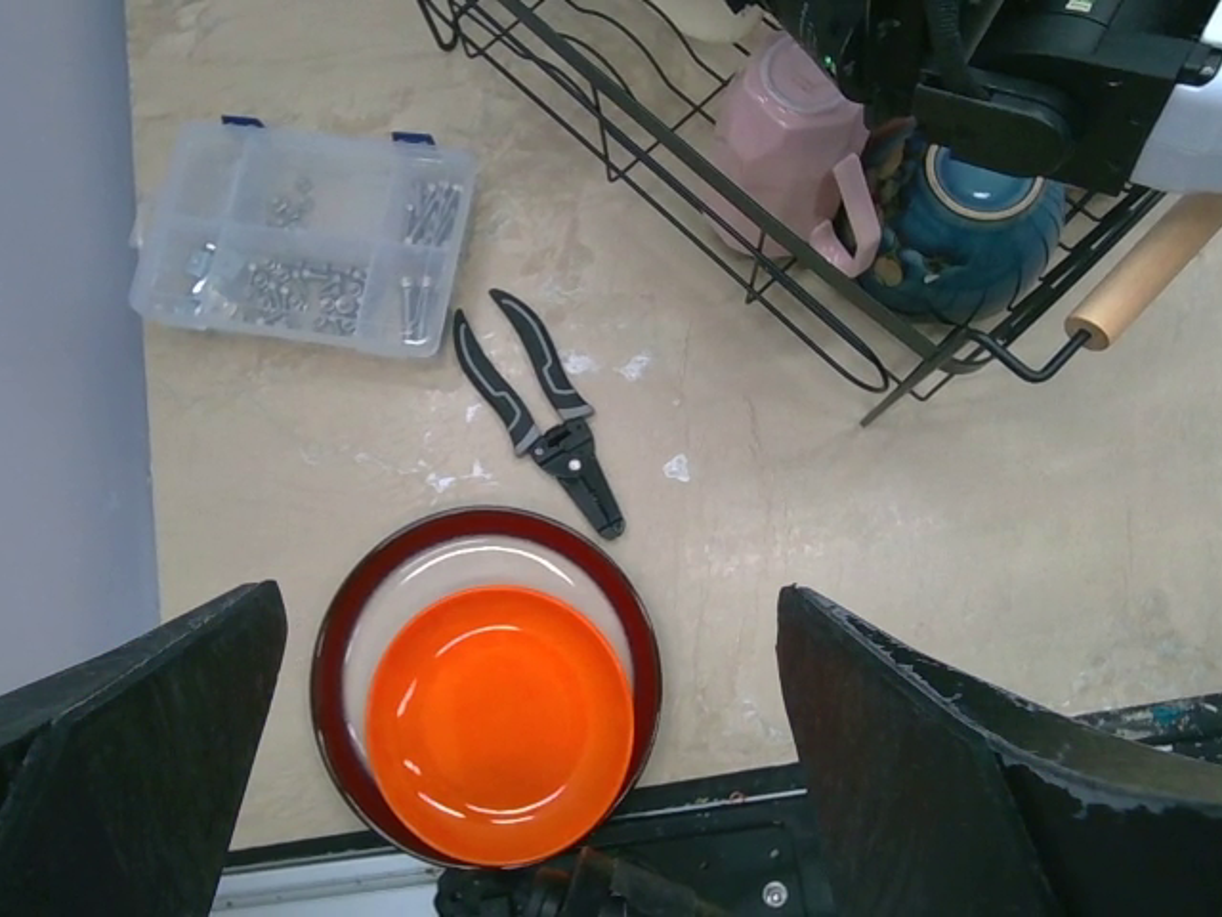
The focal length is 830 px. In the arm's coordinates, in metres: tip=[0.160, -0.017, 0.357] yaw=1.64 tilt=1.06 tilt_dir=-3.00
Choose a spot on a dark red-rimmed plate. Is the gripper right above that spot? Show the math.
Dark red-rimmed plate: pixel (333, 631)
Spot straight below the gripper: (616, 629)
Offset right in the image ≈ -0.168 m
Offset up in the image ≈ -0.002 m
Image right, in the arm's axes = (cos(yaw), sin(yaw)) = (cos(1.64), sin(1.64)) = (-0.069, 0.998)
Image up, in the arm's axes = (-sin(yaw), cos(yaw)) = (-0.998, -0.069)
Move = offset right × image right + offset up × image up = -0.168 × (-0.069, 0.998) + (-0.002) × (-0.998, -0.069) = (0.014, -0.168) m
Goal = tip + move = (0.160, -0.017) + (0.014, -0.168) = (0.174, -0.185) m
Distance to move = √(0.014² + (-0.168)²) = 0.169 m
Lined up (within 0.02 m)? 0.169 ≥ 0.02, so no
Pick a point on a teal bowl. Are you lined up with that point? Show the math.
Teal bowl: pixel (980, 201)
Spot straight below the gripper: (616, 629)
Offset right in the image ≈ 0.193 m
Offset up in the image ≈ 0.217 m
Image right, in the arm's axes = (cos(yaw), sin(yaw)) = (cos(1.64), sin(1.64)) = (-0.069, 0.998)
Image up, in the arm's axes = (-sin(yaw), cos(yaw)) = (-0.998, -0.069)
Move = offset right × image right + offset up × image up = 0.193 × (-0.069, 0.998) + 0.217 × (-0.998, -0.069) = (-0.230, 0.178) m
Goal = tip + move = (0.160, -0.017) + (-0.230, 0.178) = (-0.070, 0.161) m
Distance to move = √((-0.230)² + 0.178²) = 0.291 m
Lined up (within 0.02 m)? 0.291 ≥ 0.02, so no
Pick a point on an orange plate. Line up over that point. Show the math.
Orange plate: pixel (497, 723)
Spot straight below the gripper: (616, 629)
Offset right in the image ≈ -0.069 m
Offset up in the image ≈ -0.053 m
Image right, in the arm's axes = (cos(yaw), sin(yaw)) = (cos(1.64), sin(1.64)) = (-0.069, 0.998)
Image up, in the arm's axes = (-sin(yaw), cos(yaw)) = (-0.998, -0.069)
Move = offset right × image right + offset up × image up = -0.069 × (-0.069, 0.998) + (-0.053) × (-0.998, -0.069) = (0.058, -0.065) m
Goal = tip + move = (0.160, -0.017) + (0.058, -0.065) = (0.218, -0.082) m
Distance to move = √(0.058² + (-0.065)²) = 0.087 m
Lined up before the move (within 0.02 m)? 0.087 ≥ 0.02, so no
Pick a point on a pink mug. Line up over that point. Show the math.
Pink mug: pixel (795, 144)
Spot straight below the gripper: (616, 629)
Offset right in the image ≈ 0.094 m
Offset up in the image ≈ 0.232 m
Image right, in the arm's axes = (cos(yaw), sin(yaw)) = (cos(1.64), sin(1.64)) = (-0.069, 0.998)
Image up, in the arm's axes = (-sin(yaw), cos(yaw)) = (-0.998, -0.069)
Move = offset right × image right + offset up × image up = 0.094 × (-0.069, 0.998) + 0.232 × (-0.998, -0.069) = (-0.238, 0.078) m
Goal = tip + move = (0.160, -0.017) + (-0.238, 0.078) = (-0.078, 0.061) m
Distance to move = √((-0.238)² + 0.078²) = 0.250 m
Lined up before the move (within 0.02 m)? 0.250 ≥ 0.02, so no
